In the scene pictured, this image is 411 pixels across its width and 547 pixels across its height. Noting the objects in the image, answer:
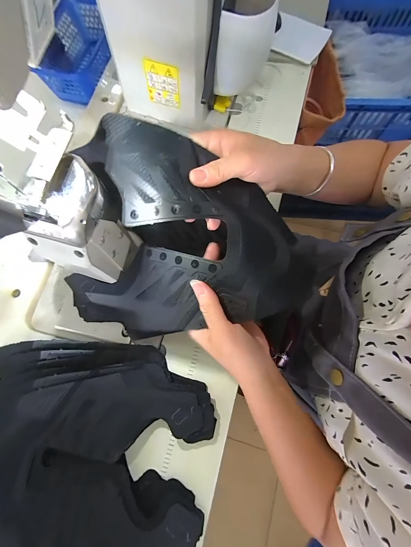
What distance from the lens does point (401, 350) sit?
17.8cm

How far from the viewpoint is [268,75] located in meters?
0.411

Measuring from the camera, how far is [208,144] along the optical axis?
0.218 metres

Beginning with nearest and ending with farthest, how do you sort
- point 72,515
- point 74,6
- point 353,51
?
point 72,515 < point 74,6 < point 353,51

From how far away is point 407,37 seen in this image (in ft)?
2.545

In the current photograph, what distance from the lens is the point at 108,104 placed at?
39.2cm

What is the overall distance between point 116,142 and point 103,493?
1.204 feet

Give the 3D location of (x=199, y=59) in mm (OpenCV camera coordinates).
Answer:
(-8, -267, 290)

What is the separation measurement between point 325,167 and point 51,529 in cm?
49.9

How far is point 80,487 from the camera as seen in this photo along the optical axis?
0.855 feet

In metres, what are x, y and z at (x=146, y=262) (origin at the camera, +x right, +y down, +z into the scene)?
(-0.064, -0.012, 0.251)

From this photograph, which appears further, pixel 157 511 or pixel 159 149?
pixel 157 511

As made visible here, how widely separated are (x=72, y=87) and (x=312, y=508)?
664mm

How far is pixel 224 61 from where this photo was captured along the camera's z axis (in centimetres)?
32.3

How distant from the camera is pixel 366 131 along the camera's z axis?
27.30 inches

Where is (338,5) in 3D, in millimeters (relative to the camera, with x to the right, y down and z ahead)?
(430, -866, 751)

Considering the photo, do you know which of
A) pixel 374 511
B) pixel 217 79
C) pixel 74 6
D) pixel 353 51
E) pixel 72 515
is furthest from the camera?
pixel 353 51

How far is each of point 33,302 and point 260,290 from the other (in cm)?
30.5

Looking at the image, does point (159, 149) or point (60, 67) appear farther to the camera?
point (60, 67)

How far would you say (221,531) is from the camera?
973mm

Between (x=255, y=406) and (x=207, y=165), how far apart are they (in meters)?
0.238

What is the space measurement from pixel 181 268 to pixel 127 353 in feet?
0.490

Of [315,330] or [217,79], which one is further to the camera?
[217,79]
